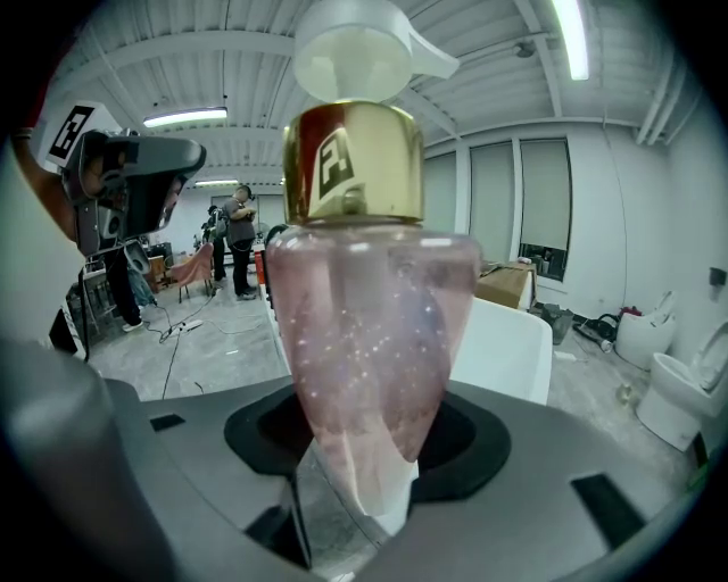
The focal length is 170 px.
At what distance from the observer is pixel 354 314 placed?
6.5 cm

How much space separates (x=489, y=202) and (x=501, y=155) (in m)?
0.904

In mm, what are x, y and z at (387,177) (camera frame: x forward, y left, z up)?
(67, -10, 49)

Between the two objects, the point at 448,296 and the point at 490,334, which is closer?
the point at 448,296

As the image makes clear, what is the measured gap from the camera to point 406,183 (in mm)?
70

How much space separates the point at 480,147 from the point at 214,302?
516.1cm

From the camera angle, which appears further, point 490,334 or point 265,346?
point 265,346

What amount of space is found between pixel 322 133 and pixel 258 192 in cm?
702.5

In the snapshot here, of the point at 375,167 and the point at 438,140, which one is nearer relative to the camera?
the point at 375,167

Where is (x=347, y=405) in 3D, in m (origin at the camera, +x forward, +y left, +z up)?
(0.067, 0.008, -0.051)

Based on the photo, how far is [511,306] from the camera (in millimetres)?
1212

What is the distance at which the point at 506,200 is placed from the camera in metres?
2.217

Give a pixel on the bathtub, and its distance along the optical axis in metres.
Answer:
(516, 340), 0.475 metres

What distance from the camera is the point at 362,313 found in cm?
6.5

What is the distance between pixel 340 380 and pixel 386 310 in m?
0.035

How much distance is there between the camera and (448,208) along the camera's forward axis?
317.1cm

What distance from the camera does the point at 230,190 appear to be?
464.5 cm

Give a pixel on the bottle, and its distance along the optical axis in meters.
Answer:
(377, 330), 0.066 meters

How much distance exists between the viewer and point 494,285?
1325mm
